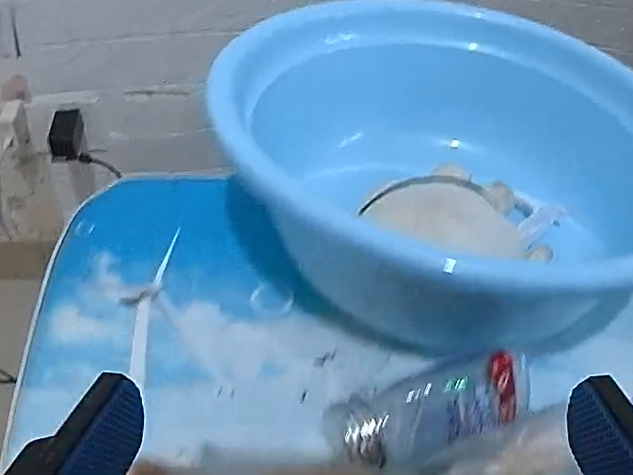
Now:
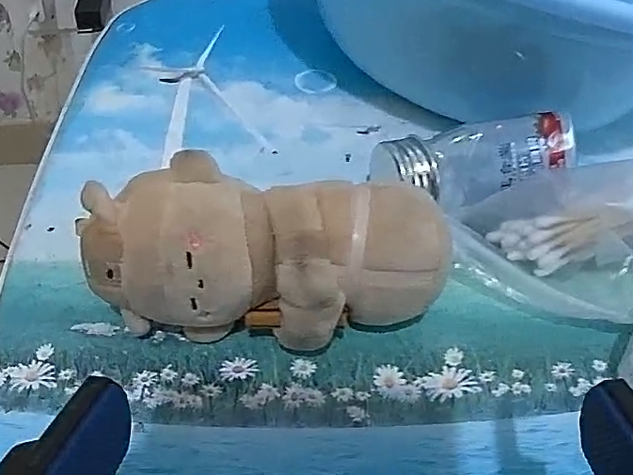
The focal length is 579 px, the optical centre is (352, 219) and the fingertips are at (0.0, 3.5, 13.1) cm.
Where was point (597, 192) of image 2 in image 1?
[545, 434]
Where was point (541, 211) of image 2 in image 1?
[489, 456]
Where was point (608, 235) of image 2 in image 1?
[555, 472]
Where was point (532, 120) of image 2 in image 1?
[482, 365]
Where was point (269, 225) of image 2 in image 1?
out of view
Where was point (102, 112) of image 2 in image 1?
[66, 342]
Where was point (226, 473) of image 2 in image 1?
out of view
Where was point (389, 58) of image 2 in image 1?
[344, 291]
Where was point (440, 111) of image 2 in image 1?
[397, 336]
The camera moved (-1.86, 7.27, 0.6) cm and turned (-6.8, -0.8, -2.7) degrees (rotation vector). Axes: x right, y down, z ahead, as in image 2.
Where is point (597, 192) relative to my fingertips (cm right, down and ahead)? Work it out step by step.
Same point in image 1: (545, 434)
Lens distortion: too large to triangulate
Depth ≈ 20.6 cm
Right of the camera ≈ 9.3 cm
Down from the camera ≈ -1.0 cm
Offset = (right, down, depth) - fingertips = (9.3, -1.0, 20.6) - (0.0, 3.5, 13.1) = (9.3, -4.5, 7.5) cm
Between the fingers? no
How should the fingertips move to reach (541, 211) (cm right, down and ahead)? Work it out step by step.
Same point in image 1: (489, 456)
Lens distortion: too large to triangulate
Depth ≈ 20.3 cm
Right of the camera ≈ 6.9 cm
Down from the camera ≈ -0.3 cm
Offset = (right, down, depth) - fingertips = (6.9, -0.3, 20.3) - (0.0, 3.5, 13.1) = (6.9, -3.8, 7.2) cm
Between the fingers? no
